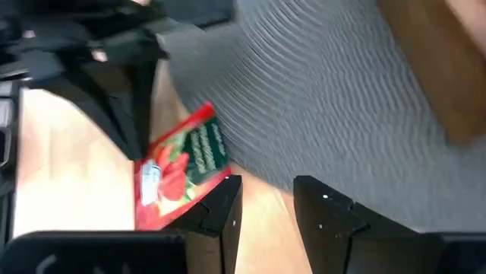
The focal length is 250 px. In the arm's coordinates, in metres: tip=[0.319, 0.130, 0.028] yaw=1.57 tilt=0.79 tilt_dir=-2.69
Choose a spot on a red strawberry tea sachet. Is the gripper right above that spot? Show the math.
Red strawberry tea sachet: at (183, 170)
Going straight down, the gripper lands at: (288, 189)
Gap right in the image ≈ -0.071 m
Gap up in the image ≈ 0.016 m
Image right, in the arm's axes = (cos(yaw), sin(yaw)) = (cos(1.57), sin(1.57)) = (0.001, 1.000)
Image up, in the arm's axes = (-sin(yaw), cos(yaw)) = (-1.000, 0.001)
Move = gap right * image right + gap up * image up = -0.071 * (0.001, 1.000) + 0.016 * (-1.000, 0.001) = (-0.016, -0.071) m
Goal = tip + move = (0.319, 0.130) + (-0.016, -0.071) = (0.303, 0.059) m
Length of the move = sqrt((-0.016)^2 + (-0.071)^2) = 0.073 m
Lined up (within 0.02 m)? 0.073 >= 0.02, so no
